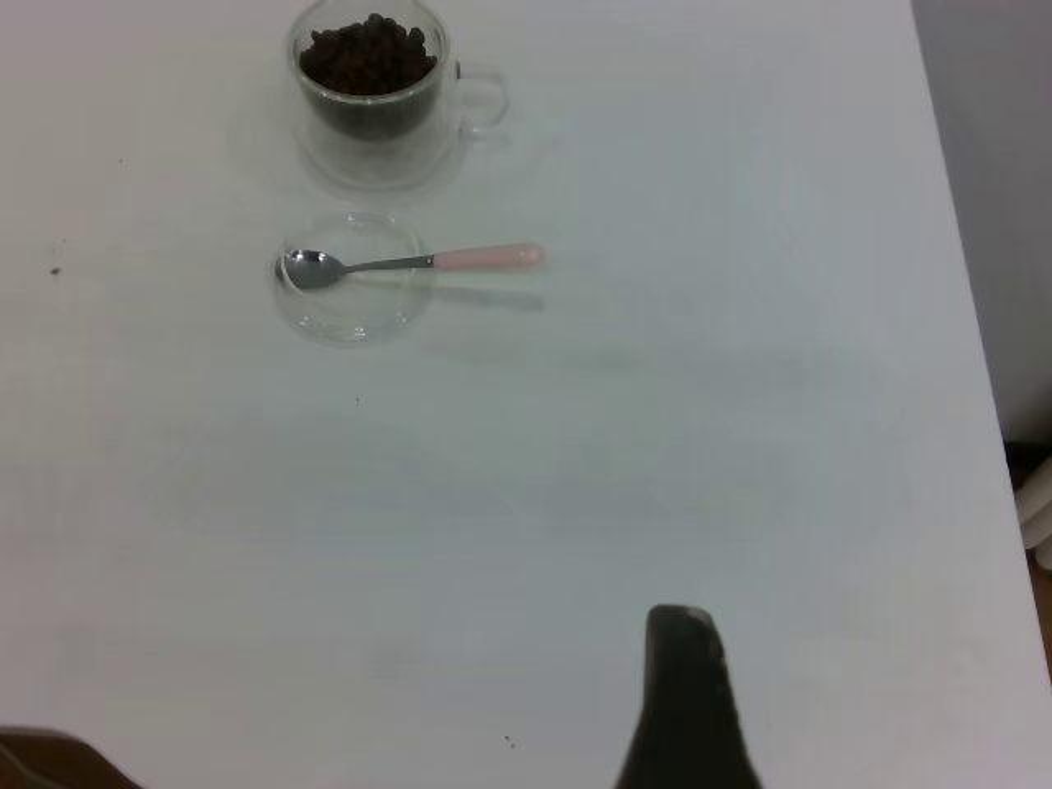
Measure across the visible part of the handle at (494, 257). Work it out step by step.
Real span: about 6.0 cm
Edge pixels: (434, 261), (542, 254)
Span in the image = sqrt((542 - 434)^2 + (261 - 254)^2) = 108 px
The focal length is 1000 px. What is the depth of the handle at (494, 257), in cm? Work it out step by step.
Distance from the camera = focal length * real span / span in the image = 1000 * 6.0 / 108 = 55.6 cm
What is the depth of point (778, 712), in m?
0.446
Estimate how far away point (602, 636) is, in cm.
45.8
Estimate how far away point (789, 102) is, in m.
0.622
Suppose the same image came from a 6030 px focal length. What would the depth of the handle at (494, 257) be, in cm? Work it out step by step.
Distance from the camera = focal length * real span / span in the image = 6030 * 6.0 / 108 = 335.0 cm
